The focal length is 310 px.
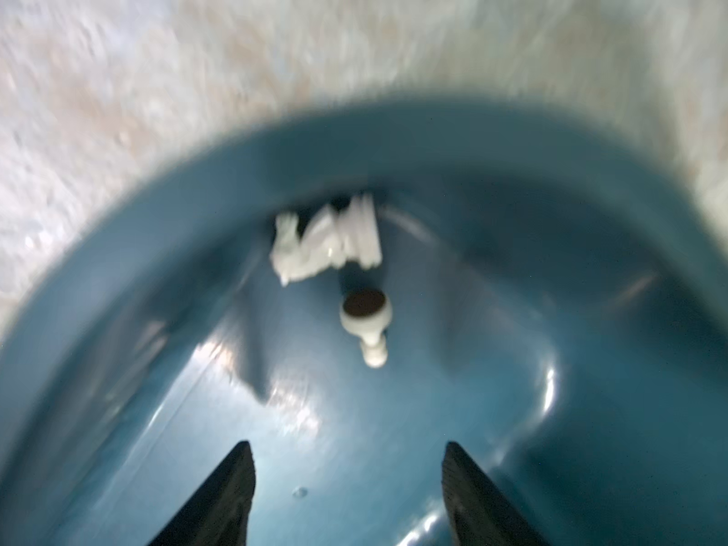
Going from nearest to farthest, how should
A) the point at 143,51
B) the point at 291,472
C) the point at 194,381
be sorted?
1. the point at 143,51
2. the point at 194,381
3. the point at 291,472

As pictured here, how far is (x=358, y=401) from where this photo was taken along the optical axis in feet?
0.372

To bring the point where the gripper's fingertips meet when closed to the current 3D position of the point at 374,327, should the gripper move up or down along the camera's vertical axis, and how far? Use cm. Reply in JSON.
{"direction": "up", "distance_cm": 3.8}

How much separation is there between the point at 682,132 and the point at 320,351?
13.7 cm

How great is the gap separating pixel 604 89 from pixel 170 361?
15.4 centimetres

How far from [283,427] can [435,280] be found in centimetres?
7.5

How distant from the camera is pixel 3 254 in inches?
3.02

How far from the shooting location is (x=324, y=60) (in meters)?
0.079

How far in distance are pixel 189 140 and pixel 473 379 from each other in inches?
4.73

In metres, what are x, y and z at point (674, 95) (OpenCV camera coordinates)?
(0.096, -0.051, 0.102)

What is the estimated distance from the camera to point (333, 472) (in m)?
0.125

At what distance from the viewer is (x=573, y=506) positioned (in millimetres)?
110

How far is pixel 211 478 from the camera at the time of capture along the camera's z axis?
0.073 metres

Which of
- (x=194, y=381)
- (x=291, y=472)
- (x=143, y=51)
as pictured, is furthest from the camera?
(x=291, y=472)

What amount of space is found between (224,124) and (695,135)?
149 mm

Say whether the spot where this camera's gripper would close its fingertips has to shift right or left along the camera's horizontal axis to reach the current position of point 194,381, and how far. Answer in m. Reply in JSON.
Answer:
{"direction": "left", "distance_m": 0.049}

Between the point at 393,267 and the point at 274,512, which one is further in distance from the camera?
the point at 274,512

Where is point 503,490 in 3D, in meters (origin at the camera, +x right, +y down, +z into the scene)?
(0.059, 0.086, 0.131)

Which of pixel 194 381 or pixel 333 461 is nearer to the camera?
pixel 194 381

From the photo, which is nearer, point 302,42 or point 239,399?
point 302,42

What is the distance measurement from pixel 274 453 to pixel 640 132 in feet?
0.538

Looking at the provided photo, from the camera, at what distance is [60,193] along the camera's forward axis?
0.075 metres

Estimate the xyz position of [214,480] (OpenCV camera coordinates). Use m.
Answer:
(-0.037, 0.048, 0.073)

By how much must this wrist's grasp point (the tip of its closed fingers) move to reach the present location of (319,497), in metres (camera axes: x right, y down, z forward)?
(-0.013, 0.037, 0.036)

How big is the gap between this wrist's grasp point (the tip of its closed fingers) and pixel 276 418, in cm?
3.1

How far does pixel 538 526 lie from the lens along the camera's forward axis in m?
0.116

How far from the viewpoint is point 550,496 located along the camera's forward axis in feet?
0.383
